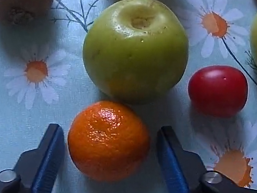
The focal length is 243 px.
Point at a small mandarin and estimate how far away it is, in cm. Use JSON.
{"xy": [108, 141], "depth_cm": 9.6}
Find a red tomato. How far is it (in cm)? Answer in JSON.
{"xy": [217, 90], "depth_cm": 11.8}
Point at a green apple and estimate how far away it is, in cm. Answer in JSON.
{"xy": [136, 48], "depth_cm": 10.1}
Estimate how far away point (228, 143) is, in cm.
12.8
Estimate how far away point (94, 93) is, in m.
0.138
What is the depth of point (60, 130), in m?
0.118
